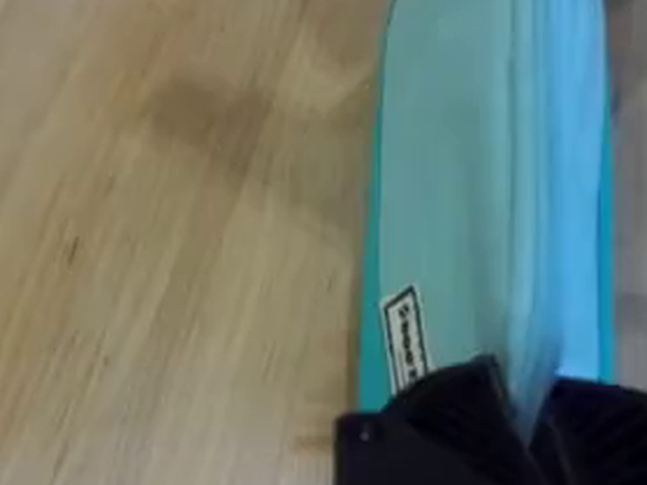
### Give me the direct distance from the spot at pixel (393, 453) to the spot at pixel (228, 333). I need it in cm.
~17.3 centimeters

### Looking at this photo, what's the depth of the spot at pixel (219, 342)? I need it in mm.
~294 millimeters

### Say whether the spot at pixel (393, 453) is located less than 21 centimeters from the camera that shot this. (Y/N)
Y

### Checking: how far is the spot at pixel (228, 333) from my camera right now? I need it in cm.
~29.6 centimeters

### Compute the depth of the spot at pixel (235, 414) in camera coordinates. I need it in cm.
~28.0 centimeters

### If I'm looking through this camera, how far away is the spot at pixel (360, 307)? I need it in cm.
~28.9 centimeters

